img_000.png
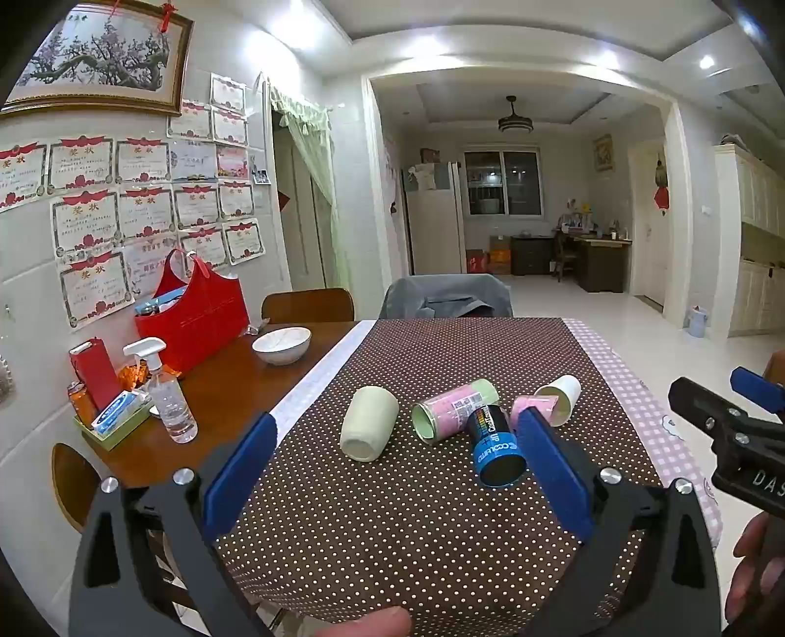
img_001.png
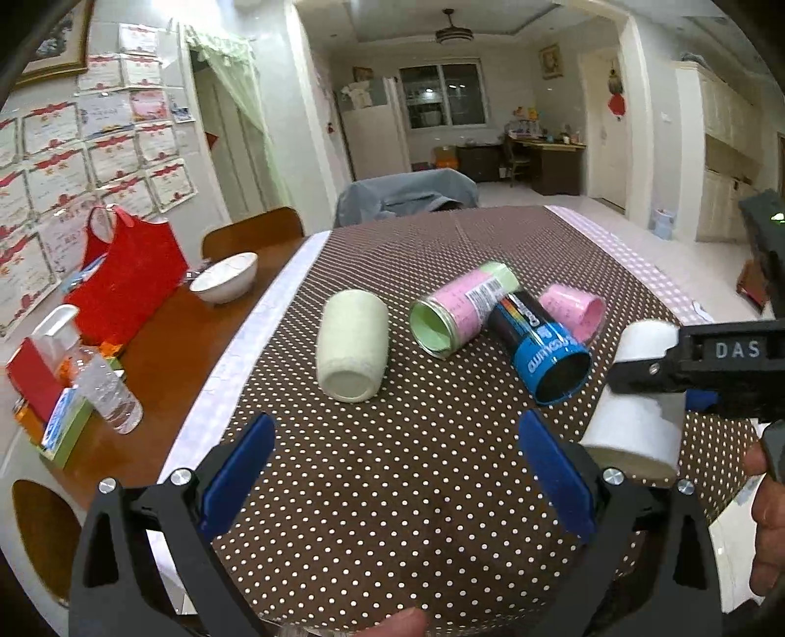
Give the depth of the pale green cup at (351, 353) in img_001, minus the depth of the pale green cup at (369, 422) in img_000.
-5.5 inches
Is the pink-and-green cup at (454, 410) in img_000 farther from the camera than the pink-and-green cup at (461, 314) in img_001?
yes
